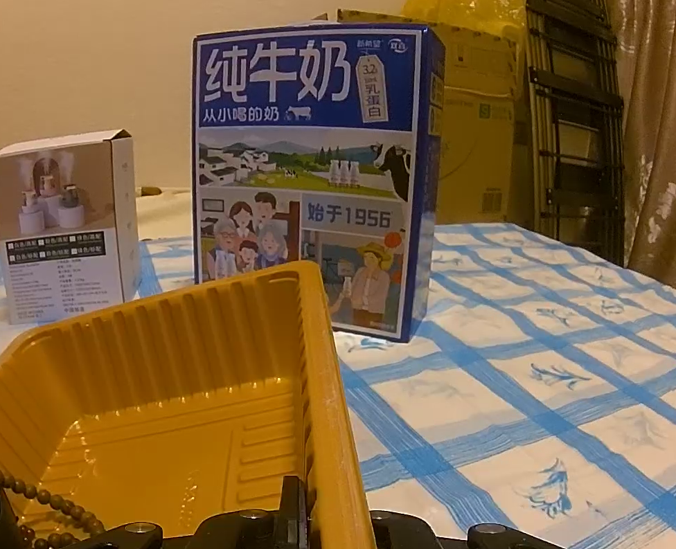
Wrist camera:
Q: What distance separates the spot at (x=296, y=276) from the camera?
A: 0.289m
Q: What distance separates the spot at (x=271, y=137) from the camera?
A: 0.460m
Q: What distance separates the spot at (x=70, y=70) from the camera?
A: 1.093m
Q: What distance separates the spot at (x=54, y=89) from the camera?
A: 1.089m
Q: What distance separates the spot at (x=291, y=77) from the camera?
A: 0.439m
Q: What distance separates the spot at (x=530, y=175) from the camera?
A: 1.472m
